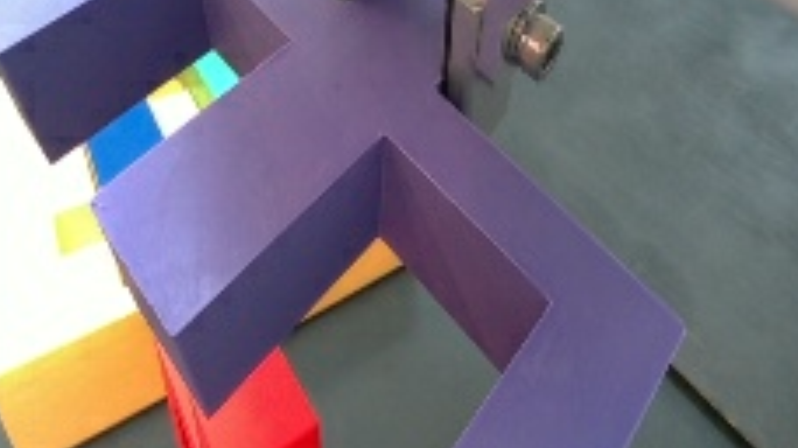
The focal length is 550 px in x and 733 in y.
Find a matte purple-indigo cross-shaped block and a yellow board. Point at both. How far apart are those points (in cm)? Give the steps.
Matte purple-indigo cross-shaped block: pixel (337, 134), depth: about 12.0 cm
Yellow board: pixel (68, 351), depth: about 24.3 cm
Gap in the image plane: about 14.7 cm
Depth gap = 24.3 - 12.0 = 12.3 cm
Distance = sqrt(gap in the image plane^2 + depth gap^2) = sqrt(14.7^2 + 12.3^2) = 19.2 cm
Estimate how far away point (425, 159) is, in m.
0.118
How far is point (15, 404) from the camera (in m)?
0.238
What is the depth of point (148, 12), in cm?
15.1
